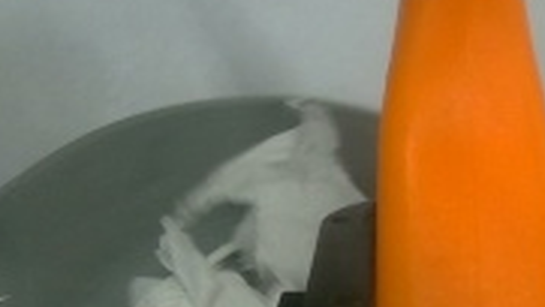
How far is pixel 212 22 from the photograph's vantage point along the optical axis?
0.26 meters

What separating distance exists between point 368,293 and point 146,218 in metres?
0.13

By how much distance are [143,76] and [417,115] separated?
179 mm

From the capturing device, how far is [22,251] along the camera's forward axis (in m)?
0.19

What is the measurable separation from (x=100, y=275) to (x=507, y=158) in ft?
0.48

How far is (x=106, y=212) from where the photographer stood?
0.19 metres

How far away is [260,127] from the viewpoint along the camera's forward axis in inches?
7.42

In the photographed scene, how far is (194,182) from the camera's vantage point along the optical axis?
7.67 inches

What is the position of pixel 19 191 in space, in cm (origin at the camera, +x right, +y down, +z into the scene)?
(-6.4, 1.0, 18.3)

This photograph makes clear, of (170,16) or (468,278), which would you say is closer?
(468,278)

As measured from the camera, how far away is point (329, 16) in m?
0.24

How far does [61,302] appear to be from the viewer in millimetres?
195

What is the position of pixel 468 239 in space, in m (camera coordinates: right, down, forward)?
(0.023, 0.010, 0.075)

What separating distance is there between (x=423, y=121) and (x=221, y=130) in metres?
0.11

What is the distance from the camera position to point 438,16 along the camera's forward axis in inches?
3.61

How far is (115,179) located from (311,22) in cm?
9.6

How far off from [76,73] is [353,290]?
201 mm

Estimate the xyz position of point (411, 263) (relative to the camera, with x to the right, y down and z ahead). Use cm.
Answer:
(1.7, 1.3, 7.6)

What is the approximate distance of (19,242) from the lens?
187mm
